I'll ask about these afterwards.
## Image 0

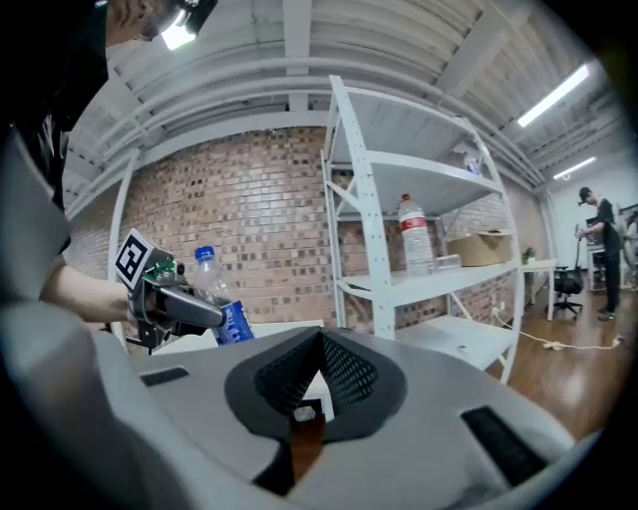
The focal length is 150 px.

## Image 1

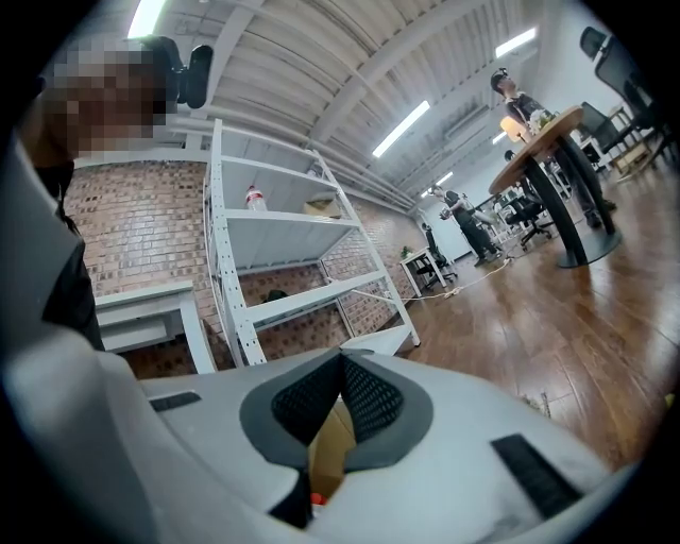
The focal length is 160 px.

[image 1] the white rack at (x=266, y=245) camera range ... 36 inches
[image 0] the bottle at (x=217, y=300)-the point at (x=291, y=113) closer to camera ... the bottle at (x=217, y=300)
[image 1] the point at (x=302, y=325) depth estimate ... 48 inches
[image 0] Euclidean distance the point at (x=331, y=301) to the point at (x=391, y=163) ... 33 inches
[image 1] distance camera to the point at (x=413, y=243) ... 164 inches
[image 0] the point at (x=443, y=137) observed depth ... 28 inches
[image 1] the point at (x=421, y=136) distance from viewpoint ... 103 inches
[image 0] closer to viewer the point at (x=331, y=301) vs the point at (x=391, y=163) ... the point at (x=391, y=163)
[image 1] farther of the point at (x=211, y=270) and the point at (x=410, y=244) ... the point at (x=410, y=244)
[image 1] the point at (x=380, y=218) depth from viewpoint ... 136 inches
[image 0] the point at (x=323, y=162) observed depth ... 41 inches
